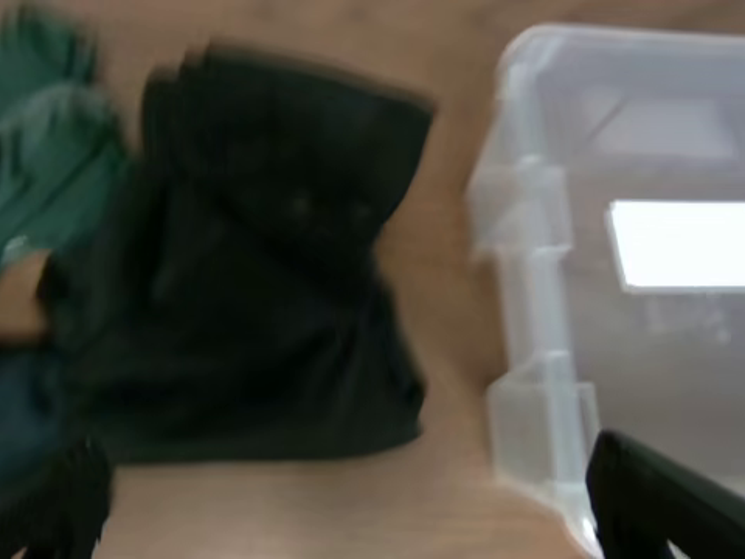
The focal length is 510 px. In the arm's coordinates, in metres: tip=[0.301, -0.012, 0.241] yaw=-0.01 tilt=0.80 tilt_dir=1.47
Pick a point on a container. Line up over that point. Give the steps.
Container: pixel (649, 188)
Spot straight below the gripper: (303, 458)
Gap right in the picture ≈ 0.274 m
Gap up in the picture ≈ 0.207 m
Picture right, in the arm's axes = (cos(yaw), sin(yaw)) = (cos(-0.01), sin(-0.01)) = (1.000, -0.010)
Picture up, in the arm's axes = (-sin(yaw), cos(yaw)) = (0.010, 1.000)
Move = gap right × picture right + gap up × picture up = 0.274 × (1.000, -0.010) + 0.207 × (0.010, 1.000) = (0.276, 0.204) m
Target = tip + move = (0.301, -0.012) + (0.276, 0.204) = (0.577, 0.192) m
Distance to move = √(0.276² + 0.204²) = 0.343 m
Lined up before the move (within 0.02 m)? 0.343 ≥ 0.02, so no
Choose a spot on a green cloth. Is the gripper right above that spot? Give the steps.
Green cloth: pixel (8, 129)
Spot straight below the gripper: (303, 458)
Gap right in the picture ≈ -0.201 m
Gap up in the picture ≈ 0.203 m
Picture right, in the arm's axes = (cos(yaw), sin(yaw)) = (cos(-0.01), sin(-0.01)) = (1.000, -0.010)
Picture up, in the arm's axes = (-sin(yaw), cos(yaw)) = (0.010, 1.000)
Move = gap right × picture right + gap up × picture up = -0.201 × (1.000, -0.010) + 0.203 × (0.010, 1.000) = (-0.199, 0.205) m
Target = tip + move = (0.301, -0.012) + (-0.199, 0.205) = (0.102, 0.193) m
Distance to move = √((-0.199)² + 0.205²) = 0.286 m
Lined up (within 0.02 m)? 0.286 ≥ 0.02, so no
